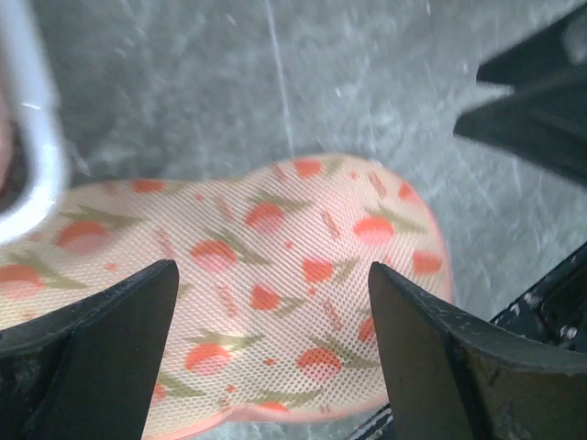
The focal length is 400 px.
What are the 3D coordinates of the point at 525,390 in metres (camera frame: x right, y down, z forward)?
(0.030, 0.022, 0.052)

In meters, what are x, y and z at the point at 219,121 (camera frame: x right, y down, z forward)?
(-0.060, -0.080, 0.321)

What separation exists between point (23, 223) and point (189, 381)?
0.139 m

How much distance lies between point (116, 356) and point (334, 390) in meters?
0.211

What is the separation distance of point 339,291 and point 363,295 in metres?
0.019

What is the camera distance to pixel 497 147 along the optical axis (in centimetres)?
20.9

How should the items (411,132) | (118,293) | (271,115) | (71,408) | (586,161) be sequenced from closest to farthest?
(71,408), (118,293), (586,161), (271,115), (411,132)

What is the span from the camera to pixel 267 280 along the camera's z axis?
271 mm

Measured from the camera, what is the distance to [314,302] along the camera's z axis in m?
0.278

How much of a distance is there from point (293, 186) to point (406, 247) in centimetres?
9.3

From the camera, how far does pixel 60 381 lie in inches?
2.86

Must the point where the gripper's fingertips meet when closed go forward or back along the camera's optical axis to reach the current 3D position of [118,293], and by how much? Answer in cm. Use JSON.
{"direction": "back", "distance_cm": 4.4}

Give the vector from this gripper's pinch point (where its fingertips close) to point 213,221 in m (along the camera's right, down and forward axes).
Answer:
(-0.048, -0.017, 0.124)

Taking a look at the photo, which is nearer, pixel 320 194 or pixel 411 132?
pixel 320 194

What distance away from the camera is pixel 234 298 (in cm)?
26.4

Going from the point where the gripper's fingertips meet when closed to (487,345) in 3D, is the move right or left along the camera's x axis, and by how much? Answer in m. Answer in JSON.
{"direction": "right", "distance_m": 0.044}

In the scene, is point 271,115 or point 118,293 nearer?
point 118,293

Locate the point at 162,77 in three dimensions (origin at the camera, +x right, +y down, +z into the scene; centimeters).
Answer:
(-10.4, -11.4, 31.4)

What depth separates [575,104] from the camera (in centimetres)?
17.8

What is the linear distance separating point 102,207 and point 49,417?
207 mm

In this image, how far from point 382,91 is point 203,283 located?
9.11 inches

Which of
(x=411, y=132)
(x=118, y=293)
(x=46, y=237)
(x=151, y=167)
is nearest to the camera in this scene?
(x=118, y=293)

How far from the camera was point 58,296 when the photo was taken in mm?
246

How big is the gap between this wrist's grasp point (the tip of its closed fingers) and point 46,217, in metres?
0.126

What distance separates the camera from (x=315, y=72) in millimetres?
344

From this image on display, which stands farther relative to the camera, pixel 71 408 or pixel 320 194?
pixel 320 194

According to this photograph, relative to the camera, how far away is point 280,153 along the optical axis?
0.331m
